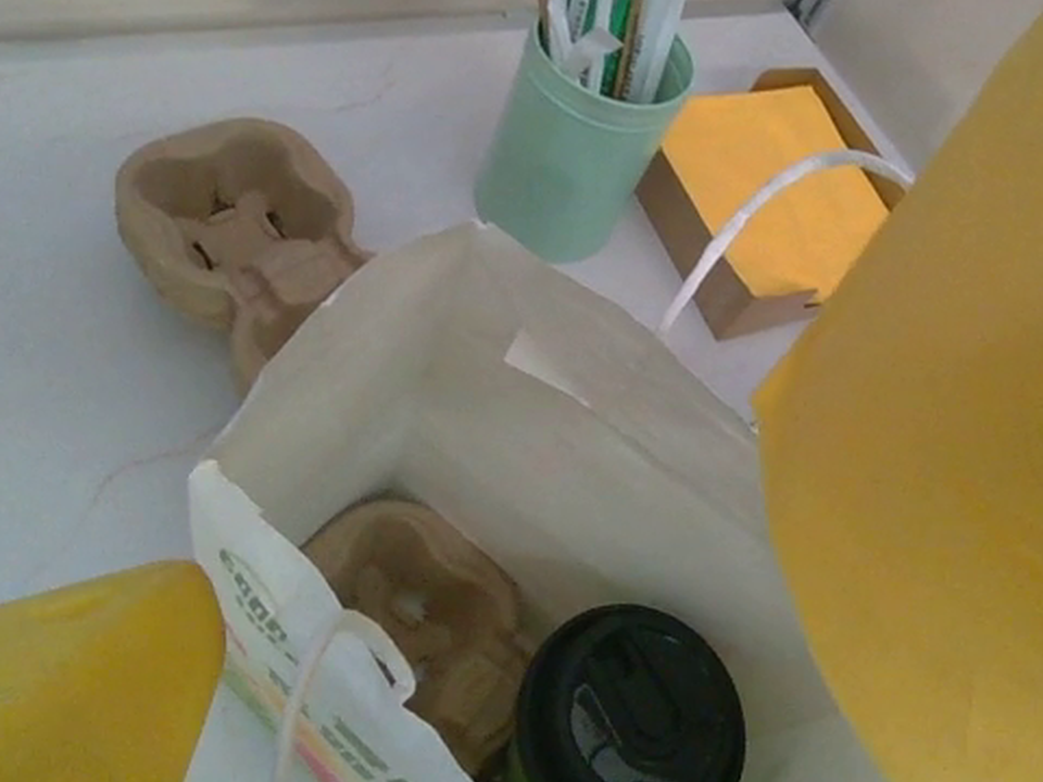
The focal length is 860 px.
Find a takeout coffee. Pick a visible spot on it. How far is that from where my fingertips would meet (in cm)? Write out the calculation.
Where the fingertips would meet: at (645, 603), depth ≈ 9.4 cm
Takeout coffee: at (631, 733), depth ≈ 30.5 cm
Ahead = object depth - fingertip depth = 30.5 - 9.4 = 21.1 cm
Right of the fingertips ≈ -0.2 cm
Down from the fingertips ≈ 12.6 cm
Total distance = √(ahead² + right² + down²) = √(21.1² + (-0.2)² + 12.6²) = 24.6 cm
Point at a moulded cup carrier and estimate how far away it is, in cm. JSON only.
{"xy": [240, 222], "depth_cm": 49.1}
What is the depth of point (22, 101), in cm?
52.6
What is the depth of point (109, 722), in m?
0.077
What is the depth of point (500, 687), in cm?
38.6
